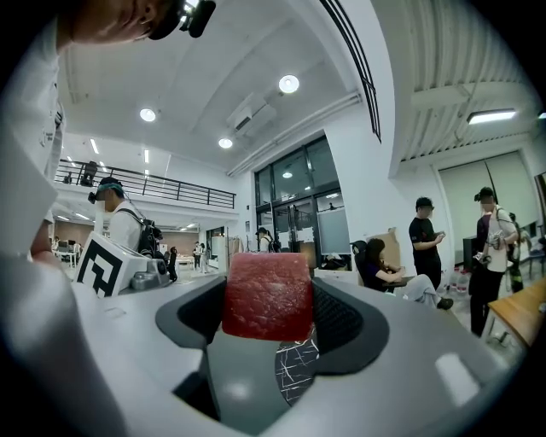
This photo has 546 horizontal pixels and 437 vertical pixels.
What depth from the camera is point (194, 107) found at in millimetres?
3550

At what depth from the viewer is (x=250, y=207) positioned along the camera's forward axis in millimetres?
5620

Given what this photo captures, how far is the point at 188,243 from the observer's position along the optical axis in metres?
7.908

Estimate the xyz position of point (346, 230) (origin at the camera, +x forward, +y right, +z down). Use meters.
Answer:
(3.243, 2.152, 0.460)

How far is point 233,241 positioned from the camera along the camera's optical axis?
207.42 inches

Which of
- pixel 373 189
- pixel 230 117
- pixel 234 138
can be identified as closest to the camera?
pixel 373 189

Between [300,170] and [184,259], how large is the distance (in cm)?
768.5

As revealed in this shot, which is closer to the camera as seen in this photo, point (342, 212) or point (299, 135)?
point (342, 212)

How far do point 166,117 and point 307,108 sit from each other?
5.406 meters

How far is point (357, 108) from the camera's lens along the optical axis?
273.5cm

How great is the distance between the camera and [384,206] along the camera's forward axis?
2.379 m

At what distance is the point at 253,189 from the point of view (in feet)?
19.156

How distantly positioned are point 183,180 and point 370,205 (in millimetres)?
6482

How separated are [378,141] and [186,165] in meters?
6.900

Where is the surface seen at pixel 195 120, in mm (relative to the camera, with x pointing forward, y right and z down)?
(4083, -2978, -3787)

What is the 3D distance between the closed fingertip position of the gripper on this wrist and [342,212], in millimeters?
3870

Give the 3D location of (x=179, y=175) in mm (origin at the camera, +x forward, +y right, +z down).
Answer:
(4610, -3758, -1631)

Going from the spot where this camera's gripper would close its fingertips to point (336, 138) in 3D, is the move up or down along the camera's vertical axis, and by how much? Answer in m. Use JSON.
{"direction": "up", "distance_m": 2.316}

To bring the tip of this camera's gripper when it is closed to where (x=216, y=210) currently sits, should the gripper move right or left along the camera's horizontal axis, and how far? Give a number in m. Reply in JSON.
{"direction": "left", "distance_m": 2.357}

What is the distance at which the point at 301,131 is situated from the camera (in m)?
4.050

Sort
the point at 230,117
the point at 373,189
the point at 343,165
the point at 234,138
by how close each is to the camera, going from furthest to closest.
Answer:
the point at 234,138 > the point at 230,117 > the point at 343,165 > the point at 373,189

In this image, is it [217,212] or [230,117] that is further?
[217,212]

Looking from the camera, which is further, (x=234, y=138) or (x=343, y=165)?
(x=234, y=138)

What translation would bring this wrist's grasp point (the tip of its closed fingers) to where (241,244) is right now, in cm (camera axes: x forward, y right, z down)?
(511.6, -118.7, 121.1)

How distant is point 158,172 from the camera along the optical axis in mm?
4589

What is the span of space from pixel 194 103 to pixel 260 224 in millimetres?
5527

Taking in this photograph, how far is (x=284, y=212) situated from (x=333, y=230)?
1888 mm
